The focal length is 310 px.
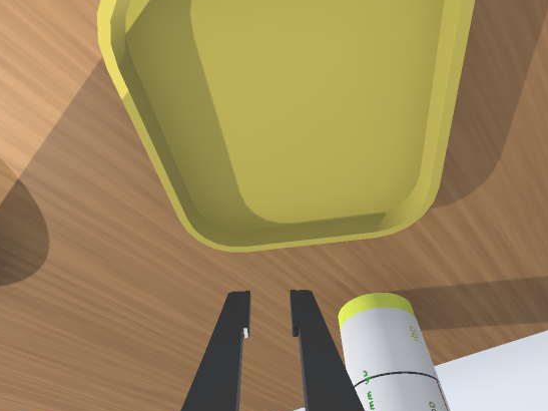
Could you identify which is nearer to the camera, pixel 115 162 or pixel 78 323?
pixel 115 162

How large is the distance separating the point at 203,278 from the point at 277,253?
6.8 centimetres

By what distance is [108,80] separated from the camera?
16.5 centimetres

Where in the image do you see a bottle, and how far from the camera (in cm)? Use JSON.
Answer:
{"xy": [397, 378], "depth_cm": 21.1}

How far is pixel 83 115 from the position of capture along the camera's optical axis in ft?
0.58

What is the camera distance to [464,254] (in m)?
0.24

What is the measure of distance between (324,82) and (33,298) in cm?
30.7

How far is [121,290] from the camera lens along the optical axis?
27.2 cm

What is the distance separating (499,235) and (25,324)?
16.86 inches

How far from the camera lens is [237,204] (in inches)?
8.21

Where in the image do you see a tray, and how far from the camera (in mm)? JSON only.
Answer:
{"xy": [290, 98], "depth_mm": 165}

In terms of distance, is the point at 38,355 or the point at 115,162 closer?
the point at 115,162

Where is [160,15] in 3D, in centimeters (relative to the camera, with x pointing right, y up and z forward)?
(-5.1, 8.5, 14.4)

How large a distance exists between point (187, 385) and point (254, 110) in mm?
368

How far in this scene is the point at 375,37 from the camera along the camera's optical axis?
14.7cm

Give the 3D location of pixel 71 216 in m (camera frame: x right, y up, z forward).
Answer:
(-0.142, -0.007, 0.222)

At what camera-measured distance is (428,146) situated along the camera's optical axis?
0.569ft

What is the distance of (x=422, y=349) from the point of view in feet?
0.77
